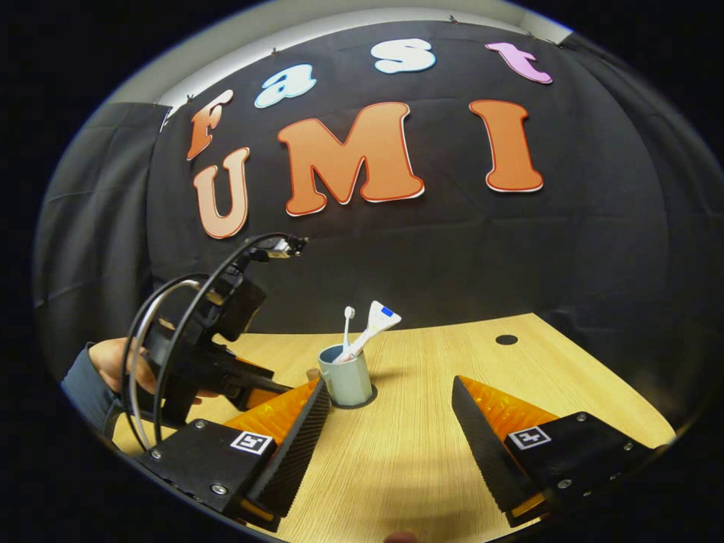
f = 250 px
Q: Is the spot at (406, 428) nearer to the camera than the spot at (574, 253), or the other way round?
A: the spot at (406, 428)
Q: Camera-wise, the spot at (286, 153) or the spot at (498, 207), which is closer?
A: the spot at (498, 207)
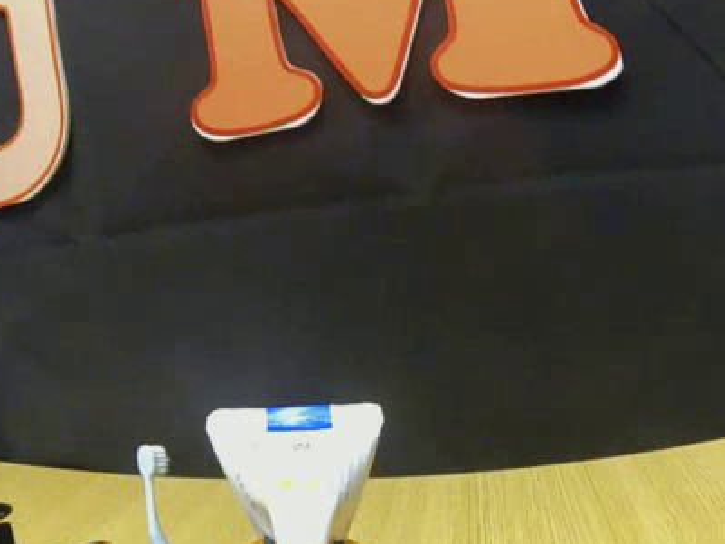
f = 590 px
Q: Is the spot at (56, 447) nearer to the camera than the spot at (501, 324), or the other way round?
A: the spot at (501, 324)
Q: Camera-wise, the spot at (205, 284) or the spot at (724, 237), which is closer?
A: the spot at (724, 237)
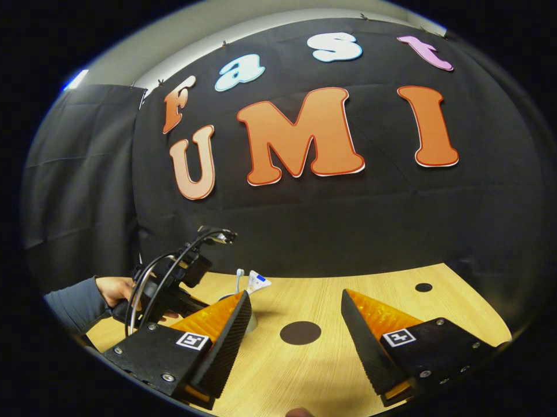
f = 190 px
Q: Is the spot at (295, 332) nearer to the camera than the spot at (424, 153), or the other way round?
A: the spot at (295, 332)
